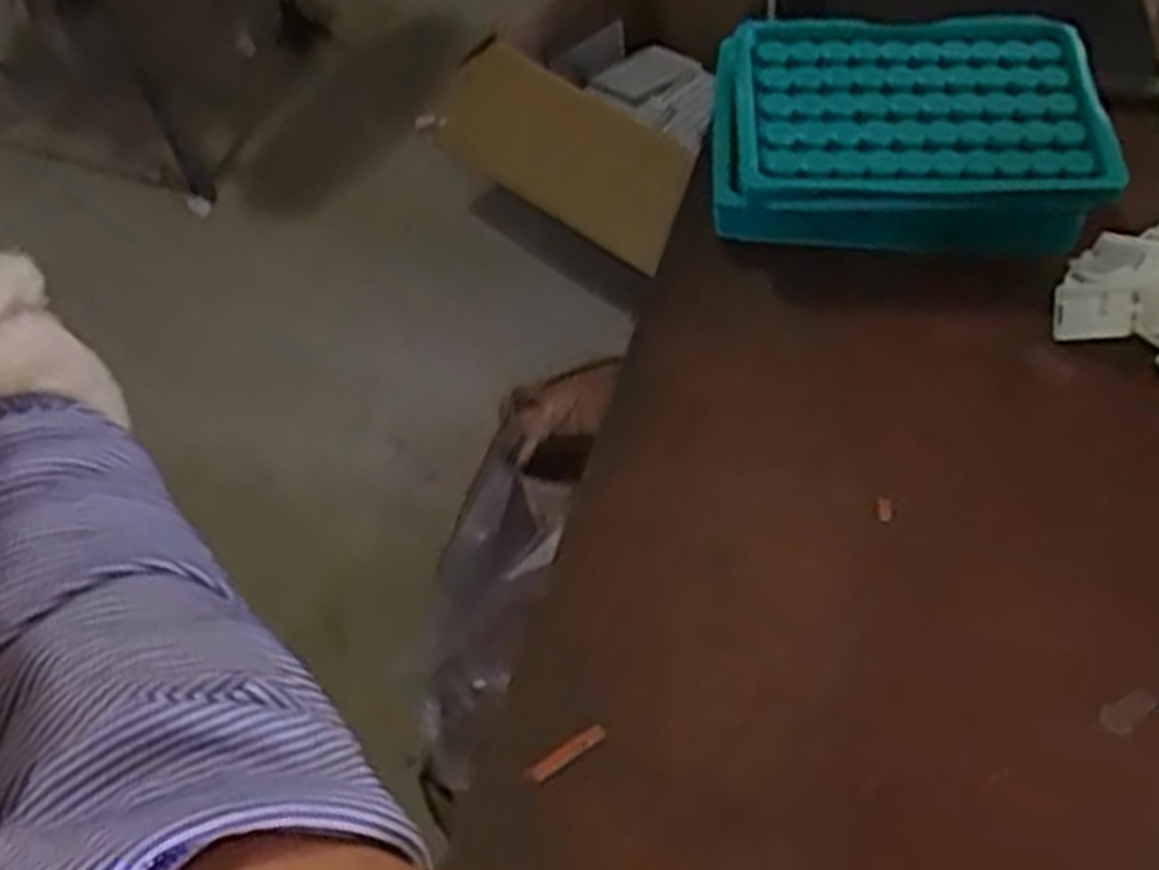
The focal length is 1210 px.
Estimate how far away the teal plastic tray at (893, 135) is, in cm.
45.0
